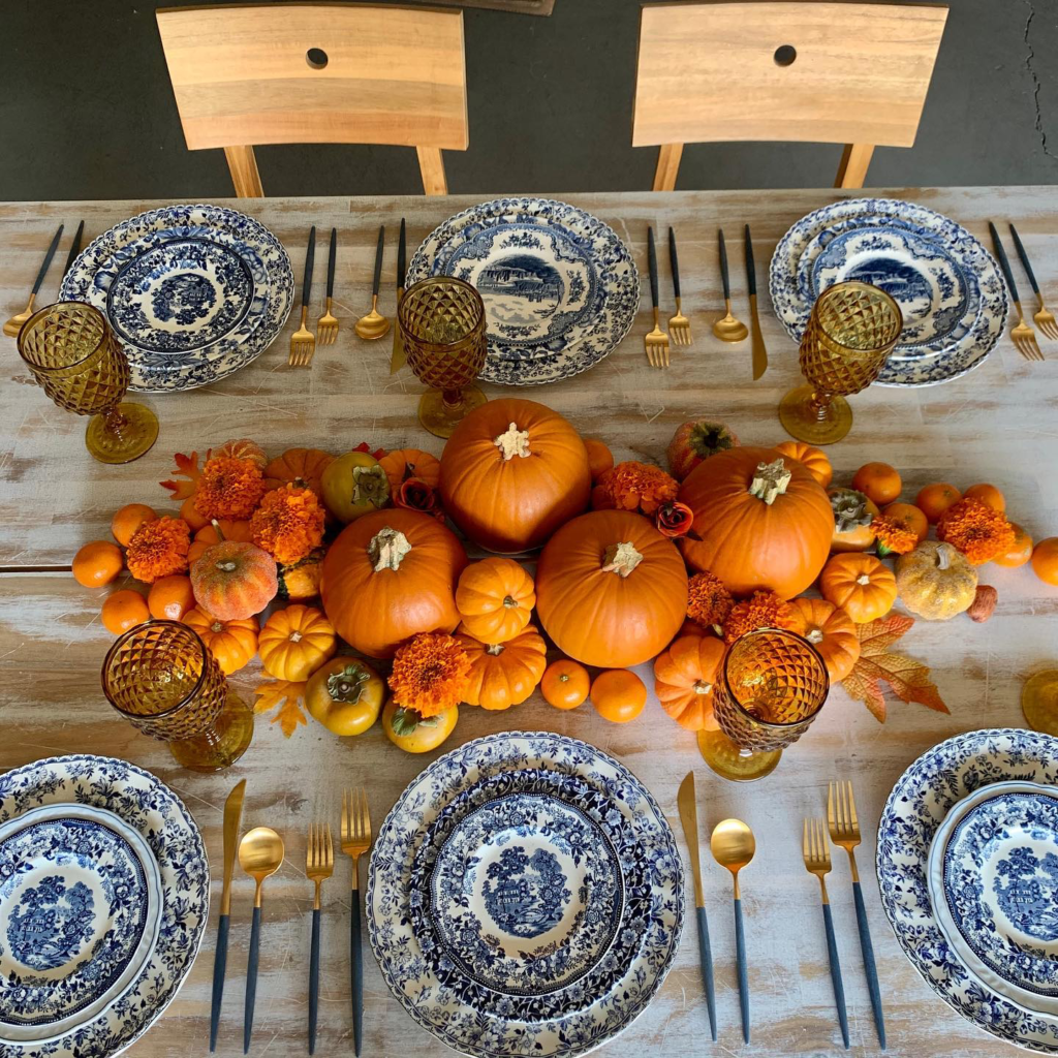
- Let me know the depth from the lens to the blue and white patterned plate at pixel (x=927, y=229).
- approximately 136.2 cm
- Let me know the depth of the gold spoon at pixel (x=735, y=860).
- approximately 104.1 cm
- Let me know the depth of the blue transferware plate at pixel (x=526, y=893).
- approximately 103.0 cm
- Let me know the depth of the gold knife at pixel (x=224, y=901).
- approximately 102.4 cm
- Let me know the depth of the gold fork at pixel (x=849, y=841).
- approximately 104.8 cm
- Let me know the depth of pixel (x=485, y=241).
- approximately 137.4 cm
